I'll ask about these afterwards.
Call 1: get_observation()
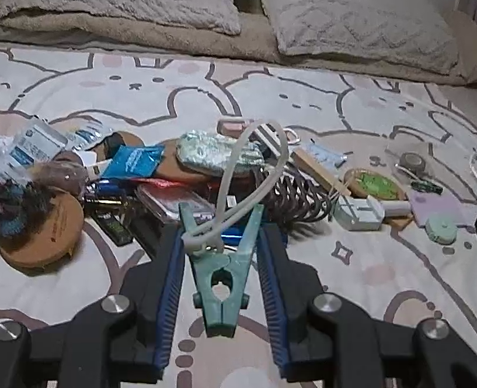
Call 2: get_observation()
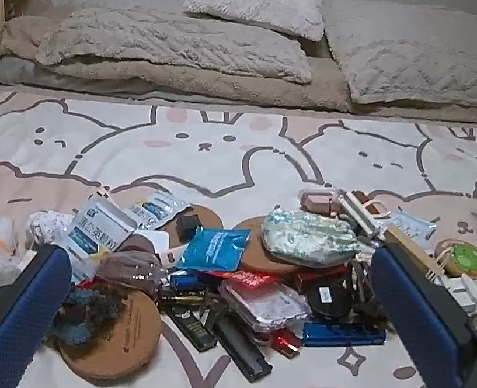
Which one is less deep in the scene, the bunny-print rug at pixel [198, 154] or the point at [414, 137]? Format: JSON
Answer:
{"value": "bunny-print rug at pixel [198, 154]"}
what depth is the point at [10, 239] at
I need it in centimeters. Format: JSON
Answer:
{"value_cm": 32.2}
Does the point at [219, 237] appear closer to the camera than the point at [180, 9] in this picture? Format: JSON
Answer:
{"value": true}
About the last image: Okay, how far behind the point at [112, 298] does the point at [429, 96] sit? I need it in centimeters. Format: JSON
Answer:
{"value_cm": 55.2}
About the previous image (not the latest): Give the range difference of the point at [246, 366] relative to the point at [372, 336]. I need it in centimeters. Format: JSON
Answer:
{"value_cm": 19.5}
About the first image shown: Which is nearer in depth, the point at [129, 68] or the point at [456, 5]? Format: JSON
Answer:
{"value": "point at [129, 68]"}
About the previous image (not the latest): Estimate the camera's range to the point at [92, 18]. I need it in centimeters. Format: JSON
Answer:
{"value_cm": 73.0}
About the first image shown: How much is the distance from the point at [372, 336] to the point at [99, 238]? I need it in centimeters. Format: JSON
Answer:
{"value_cm": 32.7}
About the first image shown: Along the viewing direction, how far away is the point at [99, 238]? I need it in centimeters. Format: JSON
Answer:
{"value_cm": 35.0}
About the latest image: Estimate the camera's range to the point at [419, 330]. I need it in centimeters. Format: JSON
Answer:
{"value_cm": 8.2}
